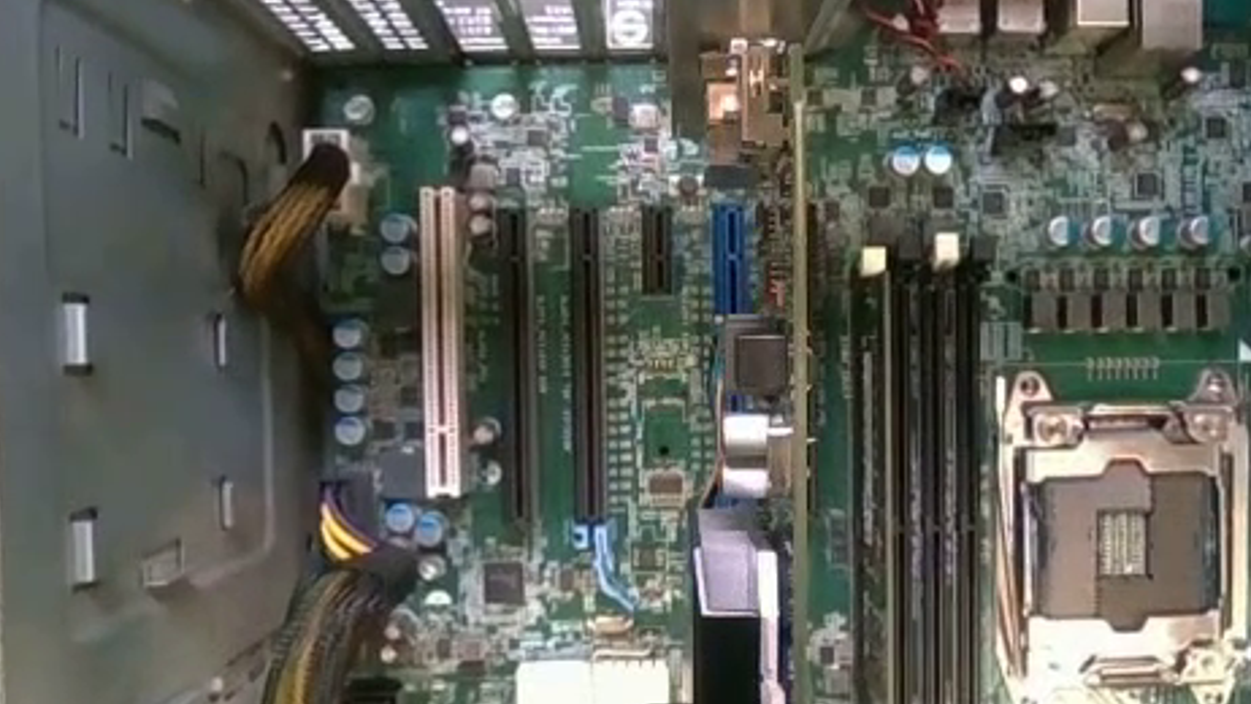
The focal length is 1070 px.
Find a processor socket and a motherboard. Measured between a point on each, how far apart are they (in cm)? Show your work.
Processor socket: pixel (1119, 496), depth ≈ 31.2 cm
Motherboard: pixel (1114, 561), depth ≈ 31.3 cm
Offset in the image plane ≈ 1.9 cm
Depth offset = 31.3 - 31.2 = 0.1 cm
Total distance = sqrt(offset in the image plane^2 + depth offset^2) = sqrt(1.9^2 + 0.1^2) = 1.9 cm
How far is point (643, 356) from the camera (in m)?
0.308
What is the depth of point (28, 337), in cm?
17.3
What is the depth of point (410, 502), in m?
0.306
